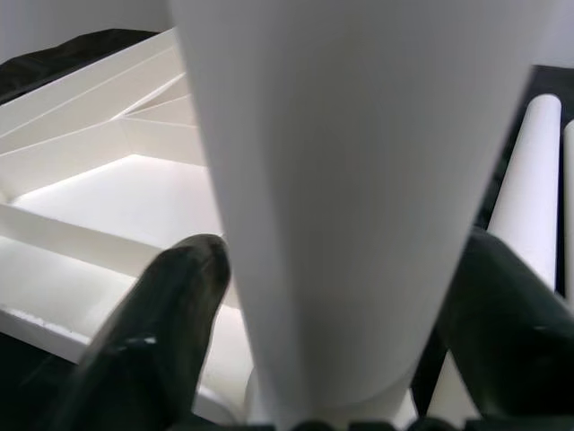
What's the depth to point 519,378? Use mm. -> 62 mm
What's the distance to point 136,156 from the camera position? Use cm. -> 29.3 cm
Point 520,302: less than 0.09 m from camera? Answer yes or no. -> Yes
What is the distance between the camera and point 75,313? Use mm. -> 175 mm
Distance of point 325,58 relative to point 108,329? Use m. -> 0.056 m
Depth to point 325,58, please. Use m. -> 0.043 m
